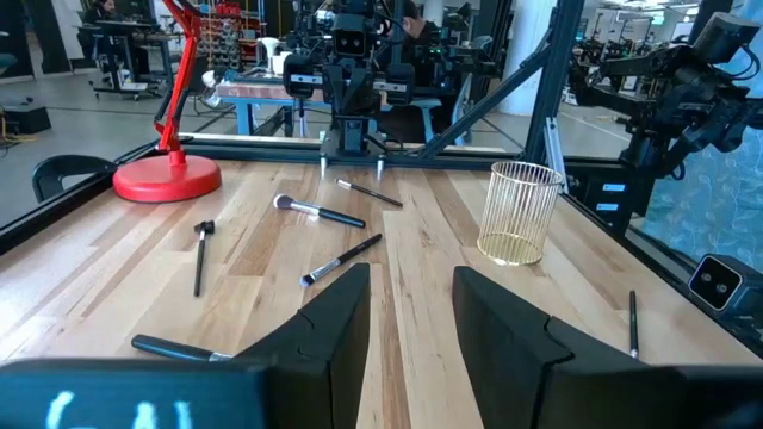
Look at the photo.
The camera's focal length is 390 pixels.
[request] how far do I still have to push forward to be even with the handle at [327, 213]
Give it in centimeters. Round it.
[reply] 40
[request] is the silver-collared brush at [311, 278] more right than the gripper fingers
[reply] no
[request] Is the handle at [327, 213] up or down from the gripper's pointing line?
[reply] down
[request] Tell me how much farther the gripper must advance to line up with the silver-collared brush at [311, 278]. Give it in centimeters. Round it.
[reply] 25
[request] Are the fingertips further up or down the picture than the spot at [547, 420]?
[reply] up
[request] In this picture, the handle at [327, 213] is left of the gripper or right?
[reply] left
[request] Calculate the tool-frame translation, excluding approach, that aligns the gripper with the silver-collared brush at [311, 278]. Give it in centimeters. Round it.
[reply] left: 9; down: 14
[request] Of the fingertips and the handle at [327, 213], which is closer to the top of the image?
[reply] the handle at [327, 213]
